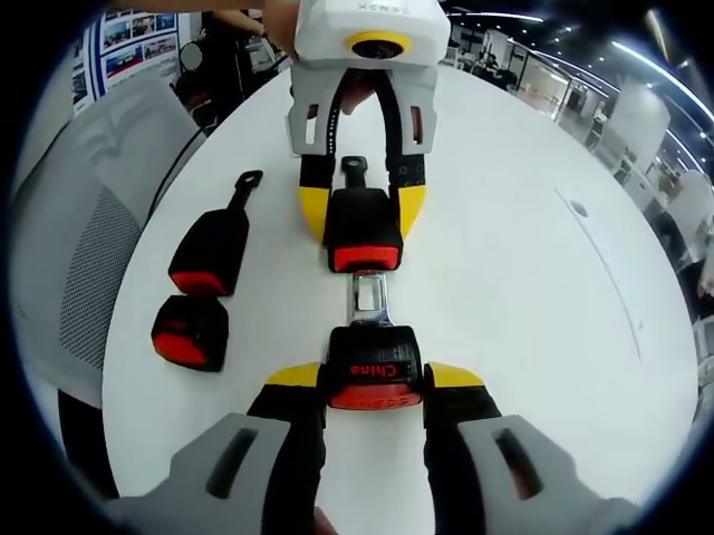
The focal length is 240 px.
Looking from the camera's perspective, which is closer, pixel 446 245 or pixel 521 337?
pixel 521 337

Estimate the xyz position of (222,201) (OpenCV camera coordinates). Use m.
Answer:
(-0.150, -0.070, 0.213)

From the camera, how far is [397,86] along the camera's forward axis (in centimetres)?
11.9

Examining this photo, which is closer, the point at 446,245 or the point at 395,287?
the point at 395,287

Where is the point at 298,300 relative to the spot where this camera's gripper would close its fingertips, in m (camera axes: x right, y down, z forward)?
(-0.049, -0.039, 0.032)

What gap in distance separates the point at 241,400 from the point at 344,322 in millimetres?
85

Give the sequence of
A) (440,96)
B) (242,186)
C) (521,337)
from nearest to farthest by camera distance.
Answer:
(521,337)
(242,186)
(440,96)

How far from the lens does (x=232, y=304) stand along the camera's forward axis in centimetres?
15.0

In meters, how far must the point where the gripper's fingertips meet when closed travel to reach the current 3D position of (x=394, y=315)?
0.04

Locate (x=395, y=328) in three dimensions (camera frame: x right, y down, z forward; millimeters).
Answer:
(18, 34, 129)

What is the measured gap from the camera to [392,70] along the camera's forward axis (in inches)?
4.35

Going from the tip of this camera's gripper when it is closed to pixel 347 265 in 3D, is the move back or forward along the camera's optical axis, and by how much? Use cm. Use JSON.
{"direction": "forward", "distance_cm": 3.6}

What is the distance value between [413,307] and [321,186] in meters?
0.10

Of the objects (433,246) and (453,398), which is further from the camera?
(433,246)

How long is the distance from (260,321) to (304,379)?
71 mm

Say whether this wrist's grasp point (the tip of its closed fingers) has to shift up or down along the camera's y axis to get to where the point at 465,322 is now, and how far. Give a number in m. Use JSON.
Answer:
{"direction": "up", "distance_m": 0.022}

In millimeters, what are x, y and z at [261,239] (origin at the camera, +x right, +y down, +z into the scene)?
(-86, -24, 186)

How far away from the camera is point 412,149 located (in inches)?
5.77

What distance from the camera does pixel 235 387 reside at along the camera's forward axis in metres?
0.12

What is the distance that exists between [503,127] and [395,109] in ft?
1.47

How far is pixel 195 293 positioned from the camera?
0.14 m

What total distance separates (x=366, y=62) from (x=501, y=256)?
189mm

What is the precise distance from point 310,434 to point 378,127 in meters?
0.38

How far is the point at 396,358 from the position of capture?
115 millimetres

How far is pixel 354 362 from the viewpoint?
4.46 inches

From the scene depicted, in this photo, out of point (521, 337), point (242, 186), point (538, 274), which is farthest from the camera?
point (242, 186)

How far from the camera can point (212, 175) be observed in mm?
242
